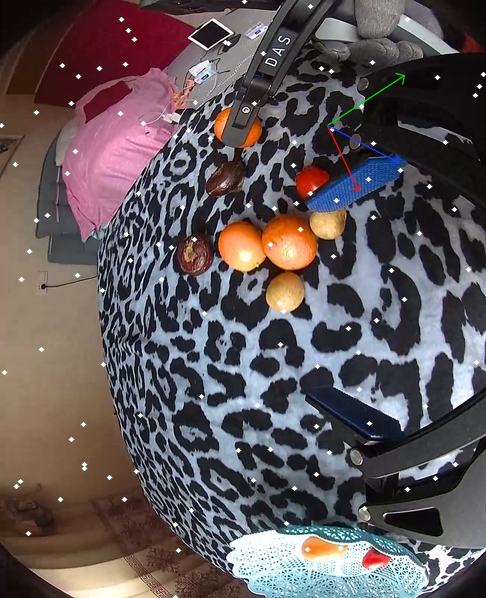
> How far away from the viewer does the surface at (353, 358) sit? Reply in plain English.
The camera depth at the surface at (353, 358) is 5.6 in.
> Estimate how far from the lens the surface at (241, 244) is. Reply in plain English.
The surface at (241, 244) lies at roughly 6.8 in from the camera.
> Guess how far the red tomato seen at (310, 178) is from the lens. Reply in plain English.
The range from the camera to the red tomato seen at (310, 178) is 5.6 in.
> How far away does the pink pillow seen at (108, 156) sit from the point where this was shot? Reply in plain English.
The z-distance from the camera to the pink pillow seen at (108, 156) is 32.5 in.
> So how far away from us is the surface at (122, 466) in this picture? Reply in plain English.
The surface at (122, 466) lies at roughly 43.6 in from the camera.
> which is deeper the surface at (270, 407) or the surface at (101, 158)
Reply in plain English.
In terms of distance to the camera, between the surface at (270, 407) and the surface at (101, 158) the larger belongs to the surface at (101, 158).
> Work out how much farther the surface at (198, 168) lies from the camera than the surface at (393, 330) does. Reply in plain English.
Taking the surface at (393, 330) as the reference, the surface at (198, 168) is farther away by 4.9 in.
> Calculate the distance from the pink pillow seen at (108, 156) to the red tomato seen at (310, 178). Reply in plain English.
The red tomato seen at (310, 178) lies at a distance from the pink pillow seen at (108, 156) of about 46.5 in.
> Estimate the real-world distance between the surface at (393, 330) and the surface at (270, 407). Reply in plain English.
As the crow flies, the surface at (393, 330) to the surface at (270, 407) is 4.6 in.
